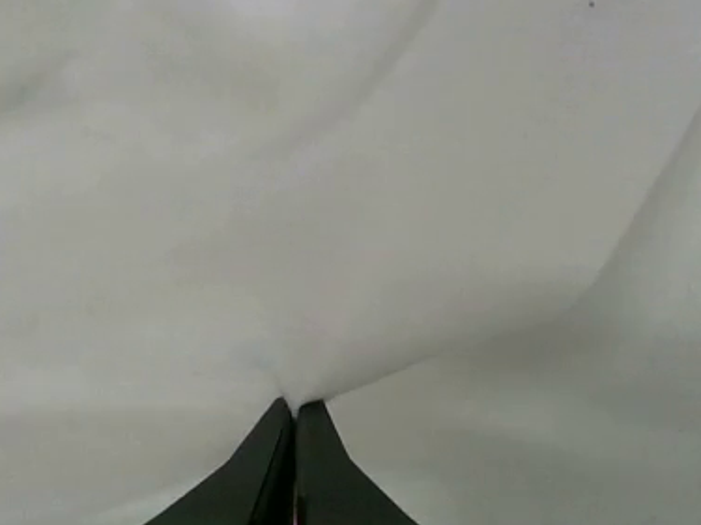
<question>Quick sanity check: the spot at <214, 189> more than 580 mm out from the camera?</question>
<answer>no</answer>
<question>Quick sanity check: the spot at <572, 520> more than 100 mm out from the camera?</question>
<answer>yes</answer>
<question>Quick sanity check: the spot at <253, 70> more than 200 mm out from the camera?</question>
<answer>yes</answer>
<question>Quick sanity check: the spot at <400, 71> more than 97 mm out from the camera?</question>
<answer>yes</answer>
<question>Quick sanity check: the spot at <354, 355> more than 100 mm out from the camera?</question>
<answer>yes</answer>
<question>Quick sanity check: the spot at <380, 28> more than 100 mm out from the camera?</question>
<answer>yes</answer>
